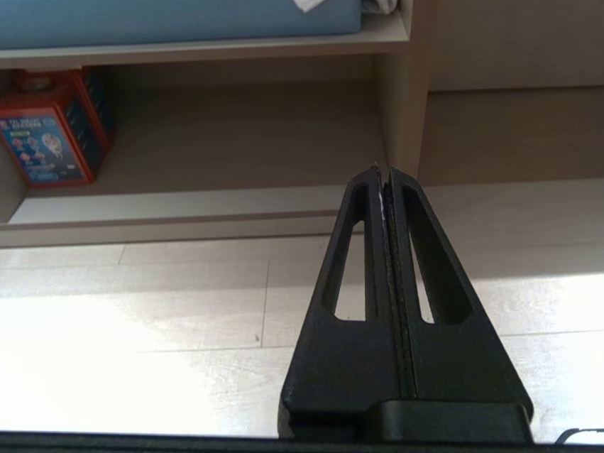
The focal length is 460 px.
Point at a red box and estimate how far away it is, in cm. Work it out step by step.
Location: (39, 120)
Edges: (26, 93), (71, 184)
Size in pixels = √((71 - 26)² + (184 - 93)²) = 102 px
Physical size ≈ 19.7 cm
Distance from the camera = focal length · physical size / size in pixels = 460 · 19.7 / 102 = 88.8 cm
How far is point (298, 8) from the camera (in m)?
0.665
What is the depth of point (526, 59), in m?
1.284
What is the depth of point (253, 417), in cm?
71.6
